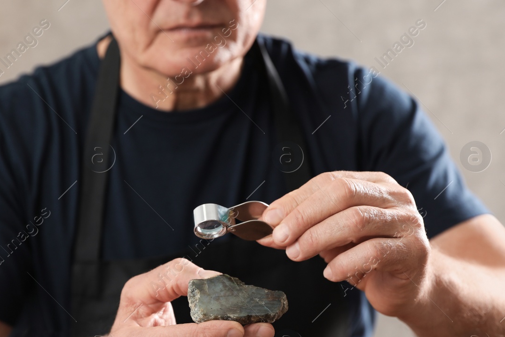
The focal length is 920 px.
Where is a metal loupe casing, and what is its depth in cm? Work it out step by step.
Position in the image: (227, 219)
Endpoints: (193, 220), (271, 227)
Size in pixels = sqrt((271 - 193)^2 + (227 - 220)^2) = 78 px
Actual size ≈ 5.5 cm
Depth = focal length * actual size / size in pixels = 920 * 5.5 / 78 = 64.9 cm
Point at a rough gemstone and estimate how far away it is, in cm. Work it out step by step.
Position in the image: (233, 301)
Endpoints: (188, 296), (287, 307)
Size in pixels = sqrt((287 - 188)^2 + (307 - 296)^2) = 100 px
Actual size ≈ 7.0 cm
Depth = focal length * actual size / size in pixels = 920 * 7.0 / 100 = 64.4 cm
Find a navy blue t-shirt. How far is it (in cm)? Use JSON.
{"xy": [151, 175], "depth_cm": 87.8}
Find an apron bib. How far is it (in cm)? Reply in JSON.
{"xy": [231, 255], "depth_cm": 81.8}
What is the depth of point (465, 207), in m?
0.865
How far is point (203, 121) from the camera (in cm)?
90.8
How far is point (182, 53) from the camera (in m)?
0.812
